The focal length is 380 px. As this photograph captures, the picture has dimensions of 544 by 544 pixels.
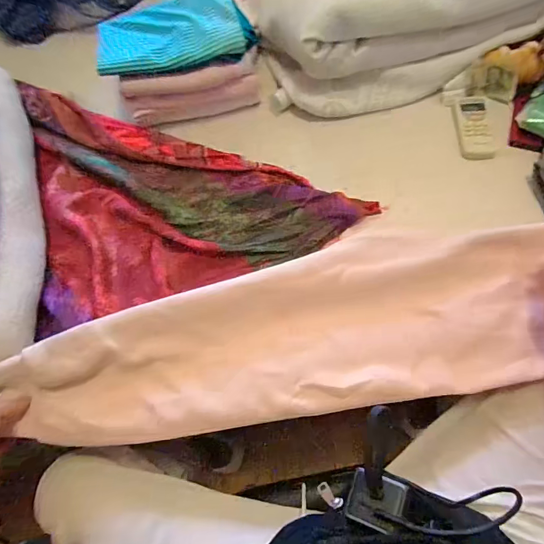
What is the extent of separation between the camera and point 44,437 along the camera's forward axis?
477mm

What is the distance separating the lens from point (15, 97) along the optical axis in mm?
665

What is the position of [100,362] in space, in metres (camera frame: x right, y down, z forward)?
(-0.226, 0.121, 0.506)

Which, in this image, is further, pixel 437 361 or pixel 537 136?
pixel 537 136

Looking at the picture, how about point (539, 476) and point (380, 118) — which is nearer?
point (539, 476)

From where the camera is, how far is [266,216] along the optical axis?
618 millimetres

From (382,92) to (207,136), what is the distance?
33.6 centimetres

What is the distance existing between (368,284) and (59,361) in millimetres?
429

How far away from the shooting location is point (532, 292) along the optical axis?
1.590 ft

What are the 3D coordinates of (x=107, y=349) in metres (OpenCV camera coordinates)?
(-0.217, 0.104, 0.507)

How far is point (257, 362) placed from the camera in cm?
55.0

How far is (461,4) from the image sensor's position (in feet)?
1.95

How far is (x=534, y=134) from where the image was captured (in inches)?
23.63

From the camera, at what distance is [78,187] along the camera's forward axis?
2.136 feet

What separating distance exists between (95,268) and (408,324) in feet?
1.61

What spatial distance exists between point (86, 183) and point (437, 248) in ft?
1.90

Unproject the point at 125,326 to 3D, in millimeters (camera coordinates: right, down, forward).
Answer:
(-195, 74, 514)

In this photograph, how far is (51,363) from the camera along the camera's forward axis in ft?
1.58

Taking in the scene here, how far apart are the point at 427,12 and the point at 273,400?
2.100 feet

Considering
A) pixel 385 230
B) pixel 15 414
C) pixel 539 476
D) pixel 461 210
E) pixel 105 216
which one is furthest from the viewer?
pixel 461 210

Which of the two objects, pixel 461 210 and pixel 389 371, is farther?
pixel 461 210

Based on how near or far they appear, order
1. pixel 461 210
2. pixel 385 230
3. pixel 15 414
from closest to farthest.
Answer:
1. pixel 15 414
2. pixel 385 230
3. pixel 461 210

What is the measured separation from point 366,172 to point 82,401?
0.64 m
